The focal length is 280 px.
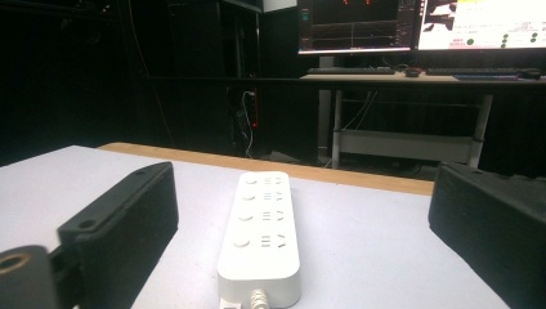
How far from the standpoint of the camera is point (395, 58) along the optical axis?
1605 millimetres

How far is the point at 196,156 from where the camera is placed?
60.4 centimetres

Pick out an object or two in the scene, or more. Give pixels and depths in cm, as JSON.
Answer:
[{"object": "strip", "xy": [262, 234], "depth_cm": 26.7}]

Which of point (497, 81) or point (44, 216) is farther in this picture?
point (497, 81)

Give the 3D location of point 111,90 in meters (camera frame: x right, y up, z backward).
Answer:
(-0.847, 0.334, -1.463)

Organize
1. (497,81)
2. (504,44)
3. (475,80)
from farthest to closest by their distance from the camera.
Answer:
(504,44) > (475,80) > (497,81)

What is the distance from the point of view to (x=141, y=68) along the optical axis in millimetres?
1559

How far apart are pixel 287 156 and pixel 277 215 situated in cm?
211.6

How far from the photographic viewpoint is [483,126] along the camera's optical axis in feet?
4.897

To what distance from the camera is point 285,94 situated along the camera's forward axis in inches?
89.16

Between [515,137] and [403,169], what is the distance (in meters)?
0.688

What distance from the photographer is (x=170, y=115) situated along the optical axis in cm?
167.8

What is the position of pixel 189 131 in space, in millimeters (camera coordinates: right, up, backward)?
(-520, 140, -1761)

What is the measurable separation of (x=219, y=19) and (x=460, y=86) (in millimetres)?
1268

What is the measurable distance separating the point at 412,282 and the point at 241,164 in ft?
1.227

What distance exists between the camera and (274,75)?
2262 millimetres

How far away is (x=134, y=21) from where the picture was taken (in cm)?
151.2

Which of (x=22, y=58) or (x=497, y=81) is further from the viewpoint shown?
(x=22, y=58)
